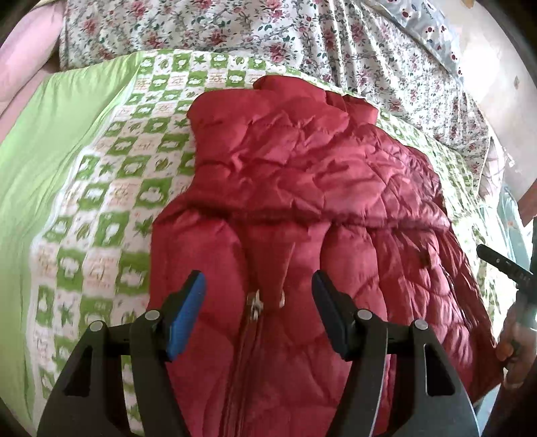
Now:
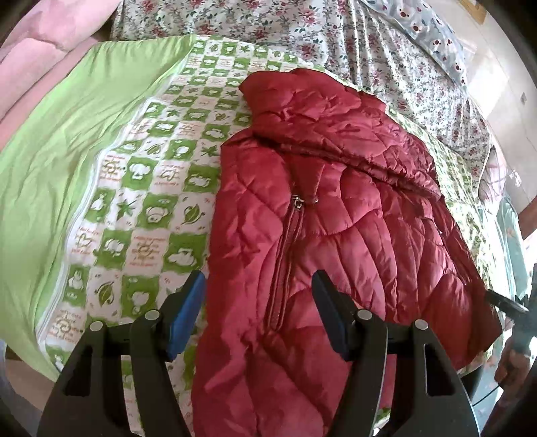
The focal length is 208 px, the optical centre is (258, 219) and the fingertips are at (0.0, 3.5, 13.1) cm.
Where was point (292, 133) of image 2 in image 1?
[244, 199]
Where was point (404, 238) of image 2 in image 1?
[405, 307]
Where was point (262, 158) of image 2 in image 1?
[205, 242]
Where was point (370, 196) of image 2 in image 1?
[363, 264]
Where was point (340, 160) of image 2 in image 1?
[322, 219]
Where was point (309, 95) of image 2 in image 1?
[273, 124]
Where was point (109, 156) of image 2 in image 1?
[41, 247]
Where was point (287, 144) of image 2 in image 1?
[240, 212]
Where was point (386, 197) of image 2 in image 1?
[385, 255]
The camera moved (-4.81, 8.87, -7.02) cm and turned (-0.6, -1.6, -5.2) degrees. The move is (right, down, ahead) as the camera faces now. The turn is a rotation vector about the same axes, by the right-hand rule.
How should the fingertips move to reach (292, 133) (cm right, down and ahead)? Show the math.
Match in image 1: (244, 199)
Lens distortion: too large to triangulate
Estimated depth ≈ 24.5 cm
Right of the camera ≈ 4.3 cm
Down from the camera ≈ -10.9 cm
Offset = (right, down, depth) − fingertips = (4.3, -10.9, 24.5) − (0.0, 3.5, 13.1) = (4.3, -14.4, 11.4) cm
Between the fingers? no
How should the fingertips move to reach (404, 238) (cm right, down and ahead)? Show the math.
Match in image 1: (405, 307)
Lens distortion: too large to triangulate
Estimated depth ≈ 24.9 cm
Right of the camera ≈ 21.5 cm
Down from the camera ≈ 2.8 cm
Offset = (right, down, depth) − fingertips = (21.5, 2.8, 24.9) − (0.0, 3.5, 13.1) = (21.5, -0.7, 11.8) cm
Between the fingers? no
